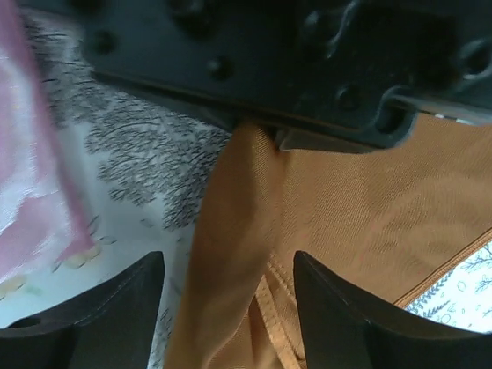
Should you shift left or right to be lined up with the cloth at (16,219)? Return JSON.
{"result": "left"}
